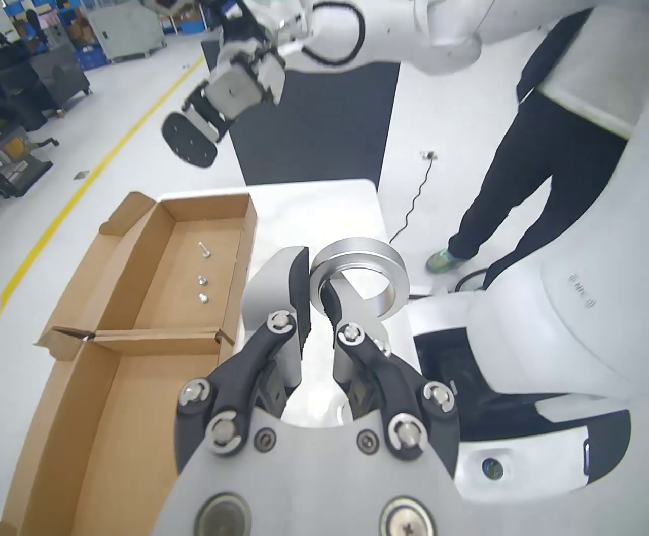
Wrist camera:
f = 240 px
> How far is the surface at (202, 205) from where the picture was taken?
Estimated at 0.56 metres.
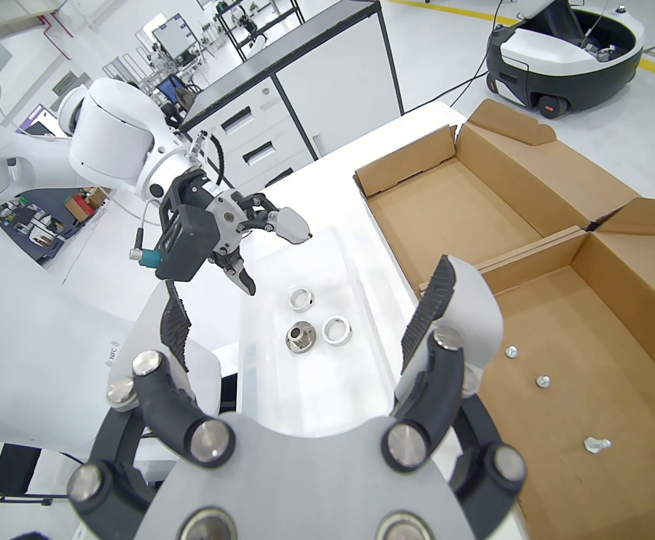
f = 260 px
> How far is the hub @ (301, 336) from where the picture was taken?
Estimated at 0.43 metres.
